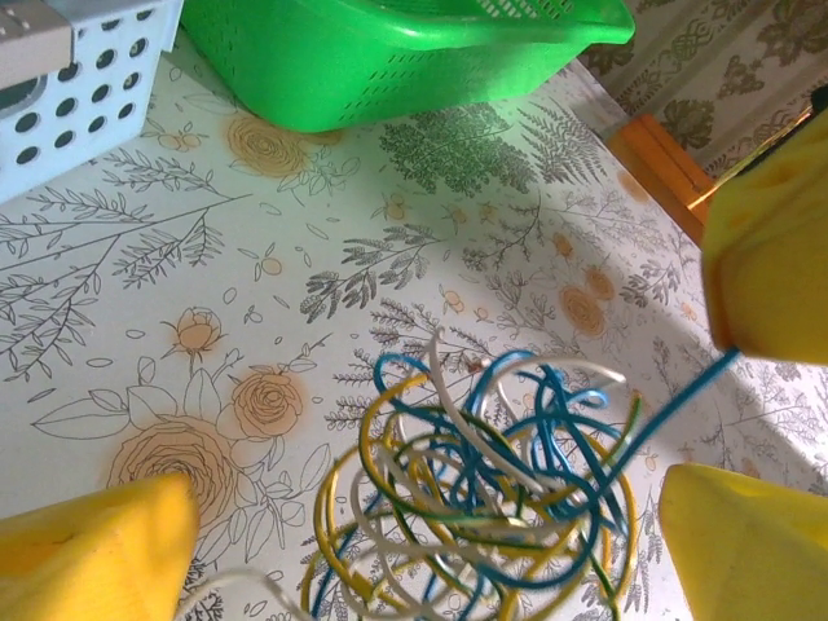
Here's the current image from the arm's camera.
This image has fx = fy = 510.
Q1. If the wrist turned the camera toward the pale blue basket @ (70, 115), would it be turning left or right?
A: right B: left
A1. B

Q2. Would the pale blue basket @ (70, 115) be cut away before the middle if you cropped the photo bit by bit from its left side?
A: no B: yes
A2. B

